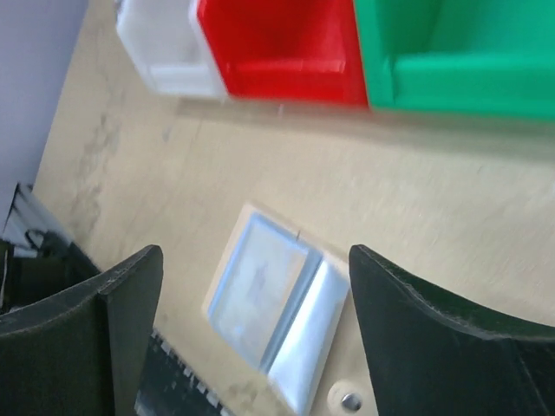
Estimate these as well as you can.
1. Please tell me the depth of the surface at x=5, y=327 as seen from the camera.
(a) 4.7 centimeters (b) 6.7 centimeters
(b) 6.7 centimeters
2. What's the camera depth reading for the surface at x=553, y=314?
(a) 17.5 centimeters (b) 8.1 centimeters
(a) 17.5 centimeters
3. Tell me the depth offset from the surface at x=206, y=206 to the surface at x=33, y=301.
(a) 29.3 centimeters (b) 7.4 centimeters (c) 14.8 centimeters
(b) 7.4 centimeters
